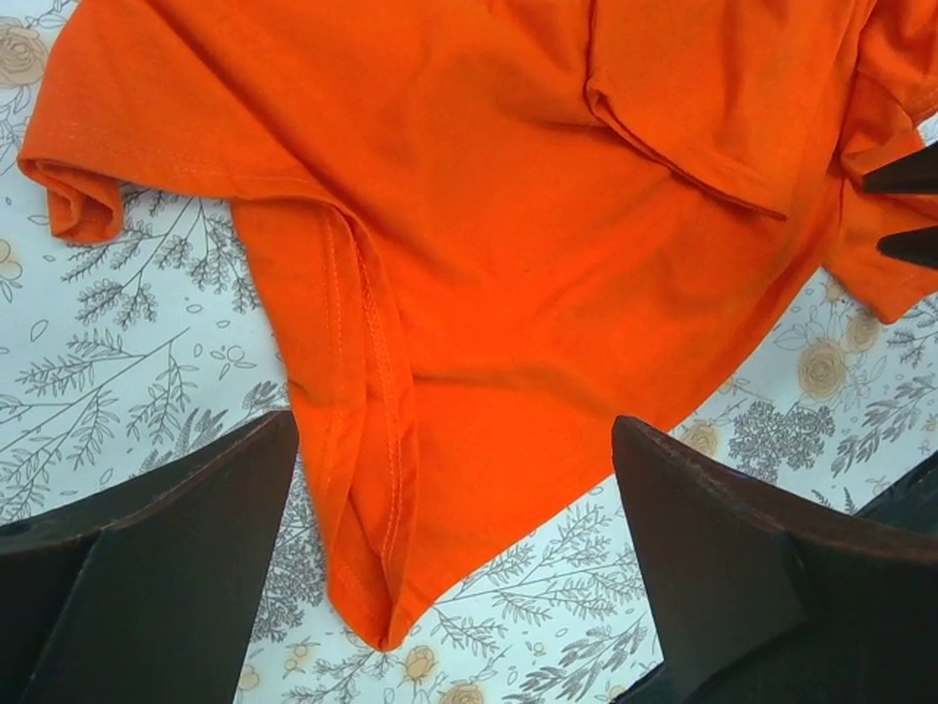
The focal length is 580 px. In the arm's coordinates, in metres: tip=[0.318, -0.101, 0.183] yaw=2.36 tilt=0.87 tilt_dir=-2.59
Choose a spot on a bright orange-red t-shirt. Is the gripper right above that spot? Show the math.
Bright orange-red t-shirt: at (525, 219)
Where the gripper would land: (377, 379)
Offset right in the image ≈ 0.082 m
Offset up in the image ≈ 0.087 m
Image right, in the arm's axes = (cos(yaw), sin(yaw)) = (cos(2.36), sin(2.36)) = (-0.710, 0.704)
Image up, in the arm's axes = (-sin(yaw), cos(yaw)) = (-0.704, -0.710)
Move = offset right × image right + offset up × image up = 0.082 × (-0.710, 0.704) + 0.087 × (-0.704, -0.710) = (-0.119, -0.004) m
New position = tip + move = (0.318, -0.101) + (-0.119, -0.004) = (0.199, -0.105) m
Length of the move = √((-0.119)² + (-0.004)²) = 0.119 m
Lined up (within 0.02 m)? 0.119 ≥ 0.02, so no
